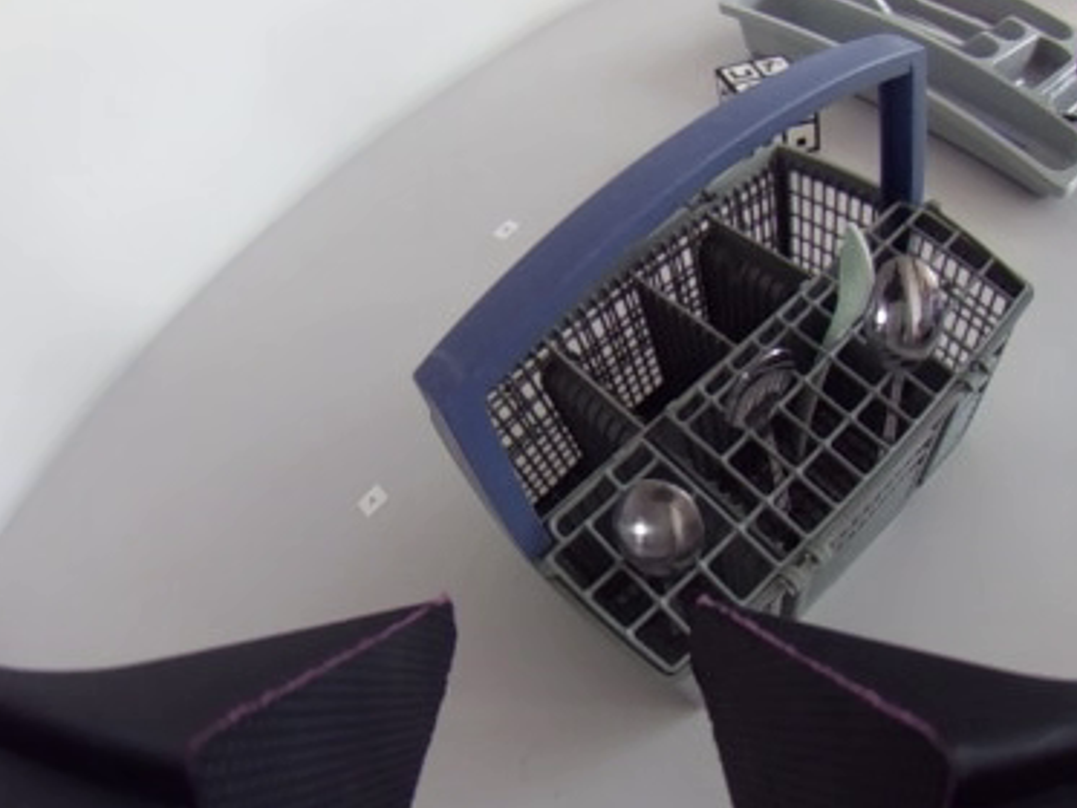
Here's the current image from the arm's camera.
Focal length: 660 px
What width must the gripper clear to close on the metal utensil at pixel column 653, row 515? Report lengths in centimeters. Reply in plain English. Best guess: 2.9 cm.
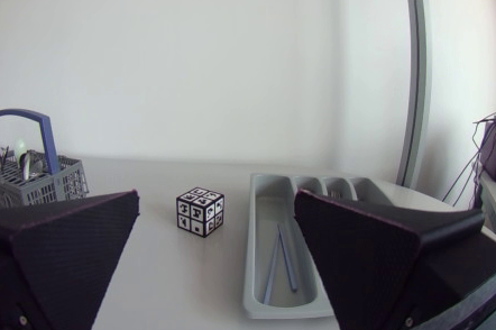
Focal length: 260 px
What width must the gripper clear to close on the cube? Report lengths in centimeters. Reply in plain English. Best guess: 8.0 cm.
